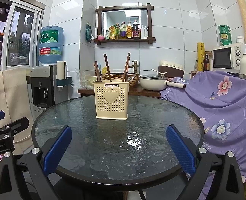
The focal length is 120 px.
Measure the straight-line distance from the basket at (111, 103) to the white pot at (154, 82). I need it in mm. 644 millimeters
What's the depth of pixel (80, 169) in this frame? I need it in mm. 219 millimeters
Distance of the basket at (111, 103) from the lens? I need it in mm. 469 millimeters
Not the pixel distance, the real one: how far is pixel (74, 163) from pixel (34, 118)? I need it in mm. 1184 millimeters
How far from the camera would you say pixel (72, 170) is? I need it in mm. 210 millimeters
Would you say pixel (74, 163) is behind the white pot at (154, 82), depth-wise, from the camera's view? no
